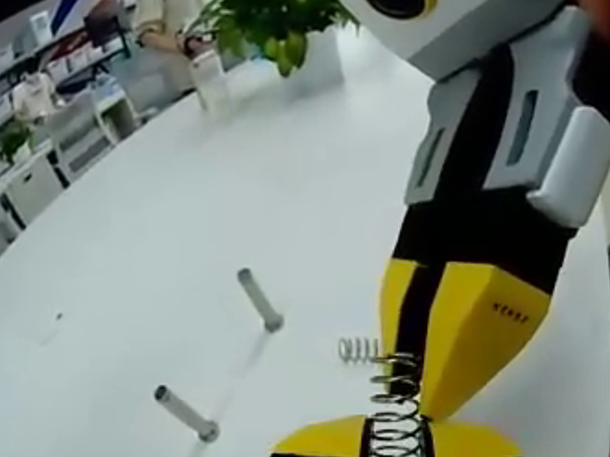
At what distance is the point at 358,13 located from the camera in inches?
5.29

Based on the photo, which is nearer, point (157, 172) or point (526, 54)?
point (526, 54)

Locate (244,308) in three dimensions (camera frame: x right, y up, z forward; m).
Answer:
(-0.056, -0.070, 0.339)

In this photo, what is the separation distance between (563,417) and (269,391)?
0.636 feet

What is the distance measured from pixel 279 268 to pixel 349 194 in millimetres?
120

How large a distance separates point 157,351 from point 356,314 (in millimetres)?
191

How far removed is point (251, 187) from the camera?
52.3cm

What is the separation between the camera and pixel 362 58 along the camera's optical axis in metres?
0.959

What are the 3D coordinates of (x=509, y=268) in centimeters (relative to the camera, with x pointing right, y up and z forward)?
(5.1, -1.0, 8.8)

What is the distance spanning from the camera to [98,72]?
14.710ft

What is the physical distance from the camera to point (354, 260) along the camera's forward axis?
1.109 feet

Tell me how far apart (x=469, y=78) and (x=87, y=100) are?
3133 mm

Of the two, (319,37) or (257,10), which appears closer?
(257,10)

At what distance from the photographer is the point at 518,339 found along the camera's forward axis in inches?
3.53

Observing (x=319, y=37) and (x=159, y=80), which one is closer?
(x=319, y=37)

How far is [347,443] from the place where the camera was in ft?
0.289

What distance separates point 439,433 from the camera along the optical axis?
9.0cm

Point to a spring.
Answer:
(397, 424)
